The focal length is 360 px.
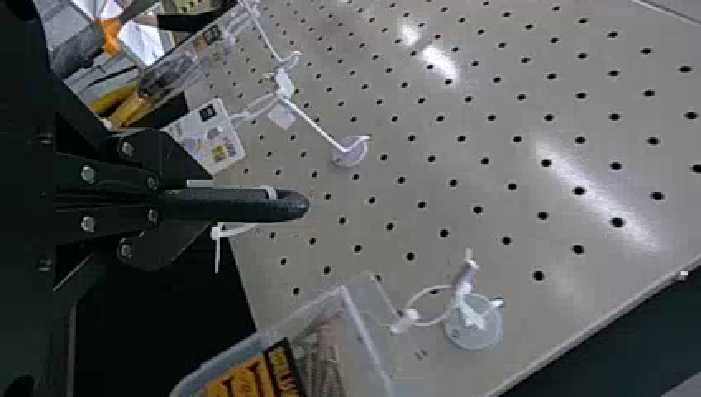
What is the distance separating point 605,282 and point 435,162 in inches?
5.40

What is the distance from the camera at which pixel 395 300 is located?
0.246 meters

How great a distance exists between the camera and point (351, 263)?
0.890 ft

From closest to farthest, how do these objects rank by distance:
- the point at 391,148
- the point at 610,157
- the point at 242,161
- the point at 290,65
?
the point at 610,157, the point at 391,148, the point at 242,161, the point at 290,65

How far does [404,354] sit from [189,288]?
25.5cm

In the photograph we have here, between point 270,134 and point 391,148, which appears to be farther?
point 270,134

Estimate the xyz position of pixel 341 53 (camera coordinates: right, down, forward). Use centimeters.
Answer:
(-1.6, -15.9, 39.7)

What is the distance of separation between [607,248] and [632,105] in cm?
11.2

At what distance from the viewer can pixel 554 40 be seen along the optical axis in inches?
11.88

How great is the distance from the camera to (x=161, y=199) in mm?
129

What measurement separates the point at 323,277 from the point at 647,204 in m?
0.219

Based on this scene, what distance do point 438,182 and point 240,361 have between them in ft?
0.601

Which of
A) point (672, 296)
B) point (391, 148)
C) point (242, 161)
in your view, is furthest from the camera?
point (242, 161)

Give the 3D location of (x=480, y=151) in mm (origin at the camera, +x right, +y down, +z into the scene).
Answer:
(96, -35, 277)

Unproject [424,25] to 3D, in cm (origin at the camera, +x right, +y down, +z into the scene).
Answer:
(7.0, -17.7, 36.9)

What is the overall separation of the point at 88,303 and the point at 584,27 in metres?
0.606

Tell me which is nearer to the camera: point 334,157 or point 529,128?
point 529,128

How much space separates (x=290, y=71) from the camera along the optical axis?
0.416 meters

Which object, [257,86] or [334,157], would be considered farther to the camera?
[257,86]

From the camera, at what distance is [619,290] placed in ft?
0.666

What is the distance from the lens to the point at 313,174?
1.078 feet

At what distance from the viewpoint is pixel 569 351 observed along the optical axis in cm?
20.5

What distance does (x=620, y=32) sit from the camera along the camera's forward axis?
0.282 m
